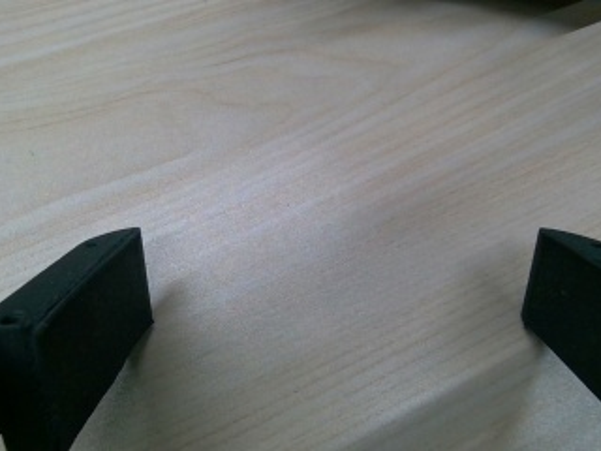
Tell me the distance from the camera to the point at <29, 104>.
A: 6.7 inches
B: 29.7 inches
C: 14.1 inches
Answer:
A
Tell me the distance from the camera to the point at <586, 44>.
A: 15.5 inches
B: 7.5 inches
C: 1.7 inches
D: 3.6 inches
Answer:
B
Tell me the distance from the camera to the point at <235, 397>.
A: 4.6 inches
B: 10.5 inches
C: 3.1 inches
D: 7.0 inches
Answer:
A
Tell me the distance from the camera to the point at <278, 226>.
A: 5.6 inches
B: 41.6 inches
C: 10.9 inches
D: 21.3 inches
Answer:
A
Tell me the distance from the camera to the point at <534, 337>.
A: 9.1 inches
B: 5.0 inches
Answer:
B
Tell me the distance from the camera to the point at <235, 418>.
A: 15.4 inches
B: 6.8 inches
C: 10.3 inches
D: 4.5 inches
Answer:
D
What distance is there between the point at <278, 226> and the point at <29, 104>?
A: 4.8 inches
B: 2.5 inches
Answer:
A
